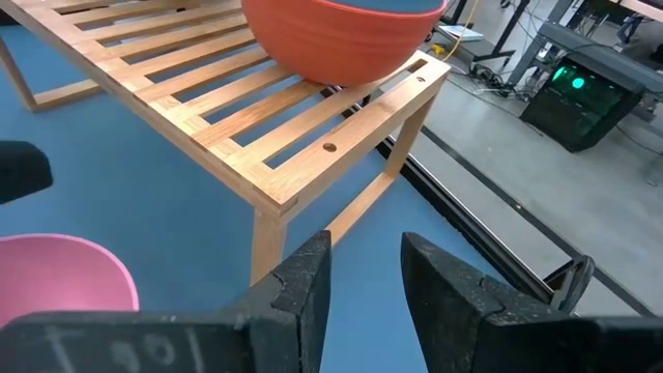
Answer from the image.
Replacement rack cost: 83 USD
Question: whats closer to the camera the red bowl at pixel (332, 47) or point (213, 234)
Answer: Should be the red bowl at pixel (332, 47).

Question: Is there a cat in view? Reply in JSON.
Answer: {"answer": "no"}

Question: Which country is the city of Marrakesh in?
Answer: Morocco

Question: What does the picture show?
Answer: A black gripper points toward a slatted wooden rack with an orange-red bowl on it, standing on a blue surface with a pink bowl nearby and equipment in the background.

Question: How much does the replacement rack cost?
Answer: 83 USD

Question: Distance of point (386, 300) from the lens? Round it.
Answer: 34 cm or so.

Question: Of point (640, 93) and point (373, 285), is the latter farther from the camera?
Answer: No

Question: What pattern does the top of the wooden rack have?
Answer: Parallel slats with gaps

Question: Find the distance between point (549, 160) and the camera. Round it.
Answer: Looks like 229 cm.

